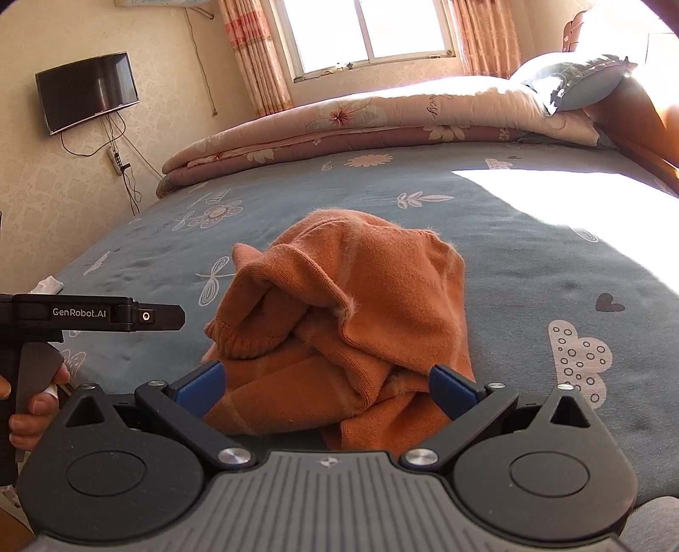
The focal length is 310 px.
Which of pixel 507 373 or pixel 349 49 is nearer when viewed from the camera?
pixel 507 373

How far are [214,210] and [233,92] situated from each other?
2.27 meters

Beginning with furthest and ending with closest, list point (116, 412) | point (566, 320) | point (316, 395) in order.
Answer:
1. point (566, 320)
2. point (316, 395)
3. point (116, 412)

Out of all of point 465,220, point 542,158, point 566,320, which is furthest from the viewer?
point 542,158

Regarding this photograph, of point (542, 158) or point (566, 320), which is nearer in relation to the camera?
point (566, 320)

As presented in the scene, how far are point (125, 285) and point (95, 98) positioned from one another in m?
1.64

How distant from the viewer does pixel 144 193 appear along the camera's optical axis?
183.6 cm

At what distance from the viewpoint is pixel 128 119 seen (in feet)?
5.29

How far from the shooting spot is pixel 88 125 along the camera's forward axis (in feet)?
4.37

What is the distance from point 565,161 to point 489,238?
526mm

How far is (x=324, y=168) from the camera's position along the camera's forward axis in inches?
36.58

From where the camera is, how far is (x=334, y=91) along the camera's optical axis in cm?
229.4

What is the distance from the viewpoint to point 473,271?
0.37 meters

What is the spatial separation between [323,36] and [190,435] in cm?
303.3

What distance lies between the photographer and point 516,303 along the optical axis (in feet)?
1.00

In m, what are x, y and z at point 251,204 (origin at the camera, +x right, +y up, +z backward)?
(-0.203, 0.230, -0.801)

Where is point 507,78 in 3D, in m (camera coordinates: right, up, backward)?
(1.281, 1.528, -1.615)

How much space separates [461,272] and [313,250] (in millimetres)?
149

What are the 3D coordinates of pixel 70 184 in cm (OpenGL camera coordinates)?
(-151.5, 63.2, -131.8)

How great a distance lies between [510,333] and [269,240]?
44.2cm

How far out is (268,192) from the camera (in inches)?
33.52

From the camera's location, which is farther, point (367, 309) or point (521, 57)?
point (521, 57)

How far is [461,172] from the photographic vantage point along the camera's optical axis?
0.66m
